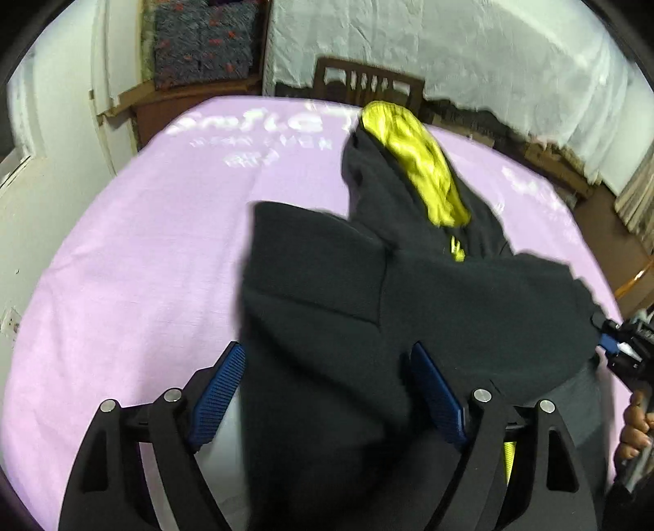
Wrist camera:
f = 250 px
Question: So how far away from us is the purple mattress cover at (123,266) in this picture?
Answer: 148 millimeters

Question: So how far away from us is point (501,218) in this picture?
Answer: 290 millimeters

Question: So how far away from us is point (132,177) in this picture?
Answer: 214 millimeters

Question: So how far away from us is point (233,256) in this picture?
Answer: 172 millimeters

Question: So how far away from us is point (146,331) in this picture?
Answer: 125 millimeters

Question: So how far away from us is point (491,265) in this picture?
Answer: 181 millimeters

